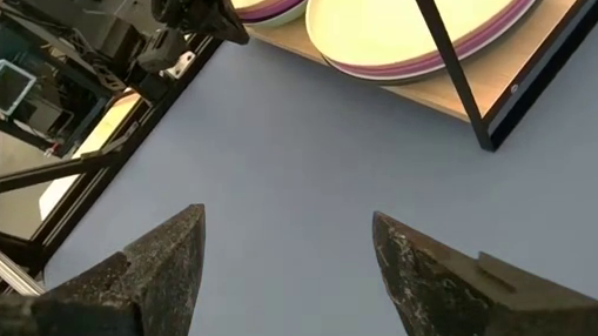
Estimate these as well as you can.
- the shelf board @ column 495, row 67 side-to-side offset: 174 millimetres right
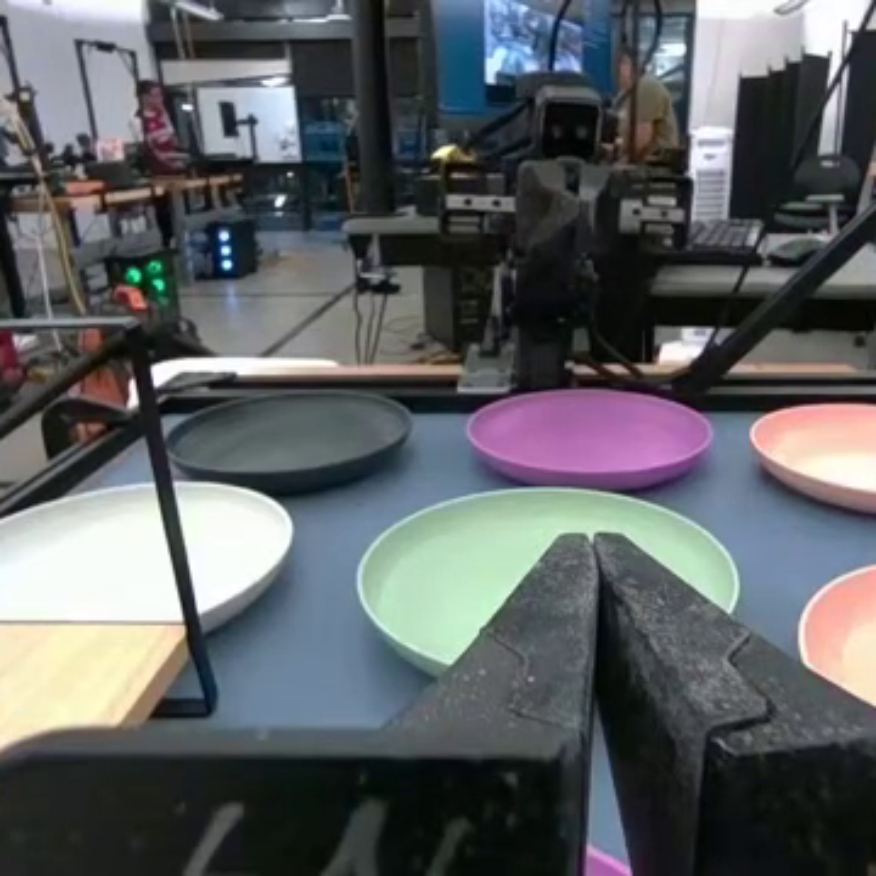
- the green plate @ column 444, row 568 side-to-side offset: 56 millimetres left
